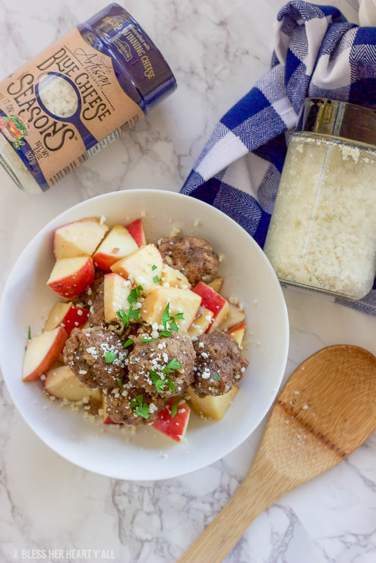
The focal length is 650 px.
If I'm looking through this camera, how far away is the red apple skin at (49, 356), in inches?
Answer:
Looks like 17.6 inches.
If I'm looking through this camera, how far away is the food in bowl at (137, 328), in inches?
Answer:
Looks like 17.1 inches.
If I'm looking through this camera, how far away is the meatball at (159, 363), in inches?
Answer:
Looks like 15.6 inches.
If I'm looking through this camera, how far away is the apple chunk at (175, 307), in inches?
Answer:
Looks like 16.8 inches.
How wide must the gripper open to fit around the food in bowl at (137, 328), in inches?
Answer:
About 5.6 inches.
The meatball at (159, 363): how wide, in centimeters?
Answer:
Roughly 4.3 centimeters.
